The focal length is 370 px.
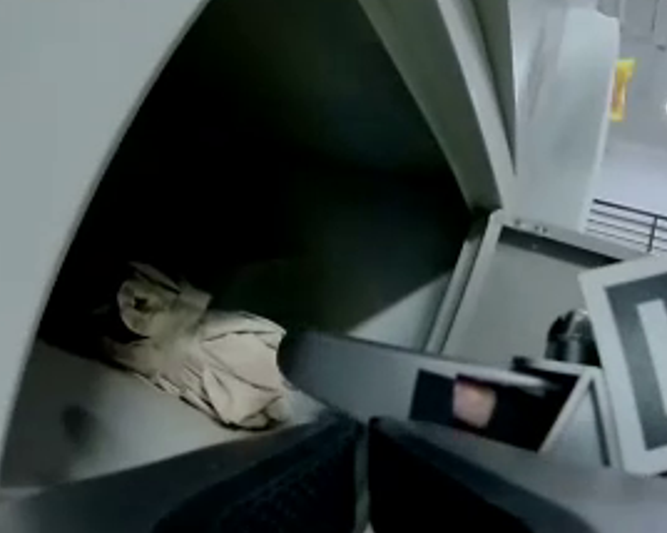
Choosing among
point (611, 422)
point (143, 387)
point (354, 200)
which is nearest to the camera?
point (611, 422)

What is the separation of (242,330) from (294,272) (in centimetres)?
14.6

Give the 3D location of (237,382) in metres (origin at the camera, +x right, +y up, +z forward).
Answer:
(-0.057, -0.068, 0.216)

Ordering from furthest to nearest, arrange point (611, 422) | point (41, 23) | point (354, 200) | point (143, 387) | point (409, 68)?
point (354, 200) → point (143, 387) → point (409, 68) → point (611, 422) → point (41, 23)

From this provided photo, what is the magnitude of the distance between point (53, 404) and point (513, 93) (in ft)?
0.911

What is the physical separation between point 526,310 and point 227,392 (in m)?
0.198

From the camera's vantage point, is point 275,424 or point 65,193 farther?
point 275,424

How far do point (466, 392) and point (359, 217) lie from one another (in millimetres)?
242

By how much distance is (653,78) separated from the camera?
4101mm

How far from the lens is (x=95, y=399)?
182 mm

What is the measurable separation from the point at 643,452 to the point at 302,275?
30.8 centimetres

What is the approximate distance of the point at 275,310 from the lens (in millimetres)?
365

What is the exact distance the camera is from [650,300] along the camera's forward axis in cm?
8.6

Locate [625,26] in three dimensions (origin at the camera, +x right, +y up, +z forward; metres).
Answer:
(3.874, 3.195, 3.572)

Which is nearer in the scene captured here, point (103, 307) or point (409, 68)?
point (409, 68)

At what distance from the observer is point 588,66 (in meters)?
0.334

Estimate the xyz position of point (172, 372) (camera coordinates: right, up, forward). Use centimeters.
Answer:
(-9.7, -6.4, 21.7)

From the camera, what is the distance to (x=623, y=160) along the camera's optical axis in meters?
5.670

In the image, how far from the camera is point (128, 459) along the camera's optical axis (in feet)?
0.513

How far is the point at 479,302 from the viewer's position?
0.249 meters

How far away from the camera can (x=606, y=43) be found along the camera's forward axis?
335 mm

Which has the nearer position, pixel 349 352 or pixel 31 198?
pixel 31 198

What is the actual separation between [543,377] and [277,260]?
0.303m
